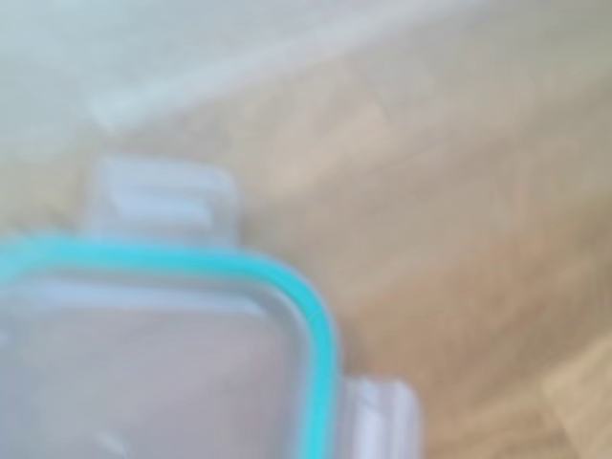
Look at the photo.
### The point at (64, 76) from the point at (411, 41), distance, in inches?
Looks like 5.2 inches.

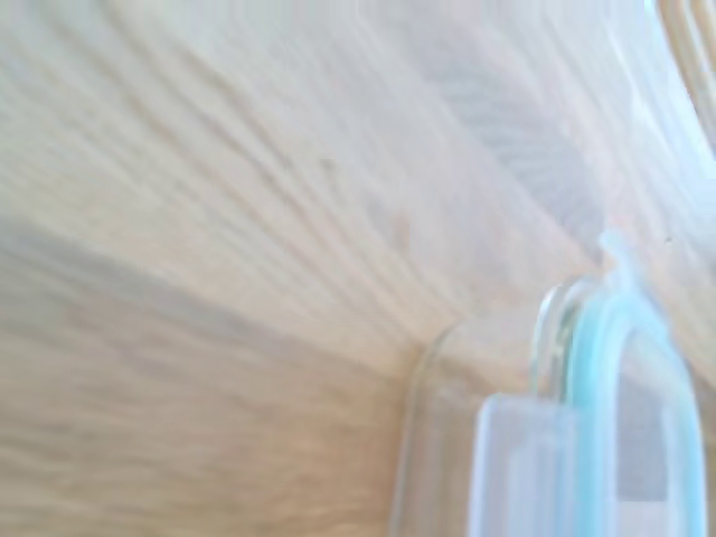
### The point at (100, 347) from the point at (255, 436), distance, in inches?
Looks like 1.9 inches.

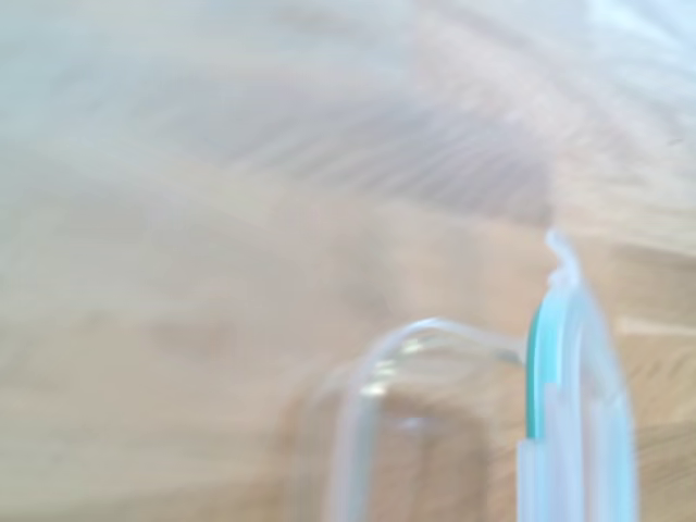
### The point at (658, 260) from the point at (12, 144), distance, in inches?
Looks like 14.9 inches.

